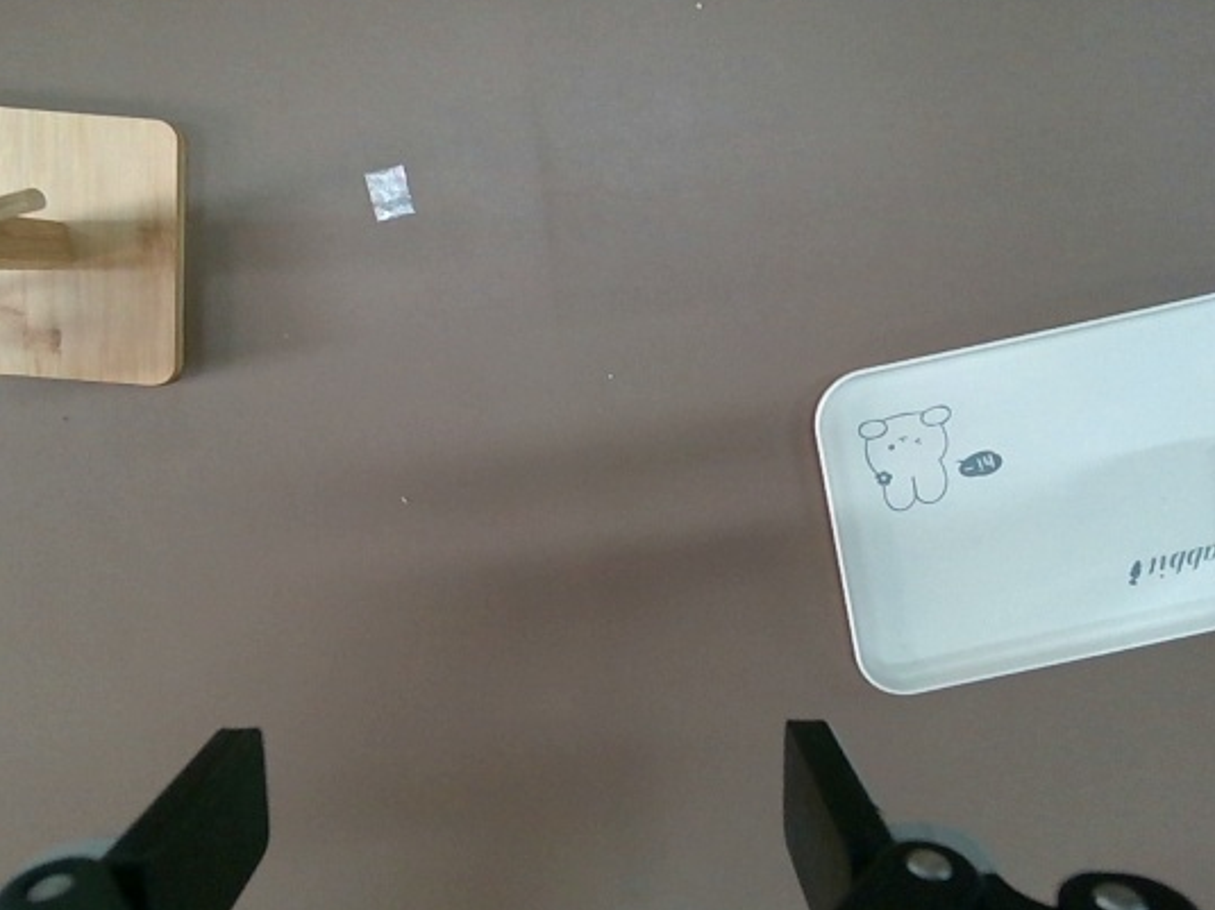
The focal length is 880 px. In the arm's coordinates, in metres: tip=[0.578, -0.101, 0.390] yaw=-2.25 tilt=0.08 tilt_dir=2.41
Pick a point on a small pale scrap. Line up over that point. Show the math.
Small pale scrap: at (389, 191)
Spot straight below the gripper: (572, 407)
Gap right in the image ≈ -0.109 m
Gap up in the image ≈ 0.135 m
Image right, in the arm's axes = (cos(yaw), sin(yaw)) = (cos(-2.25), sin(-2.25)) = (-0.628, -0.778)
Image up, in the arm's axes = (-sin(yaw), cos(yaw)) = (0.778, -0.628)
Move = gap right × image right + gap up × image up = -0.109 × (-0.628, -0.778) + 0.135 × (0.778, -0.628) = (0.173, 0.000) m
Goal = tip + move = (0.578, -0.101) + (0.173, 0.000) = (0.751, -0.101) m
Distance to move = √(0.173² + 0.000²) = 0.173 m
Lined up to begin with (within 0.02 m)? 0.173 ≥ 0.02, so no
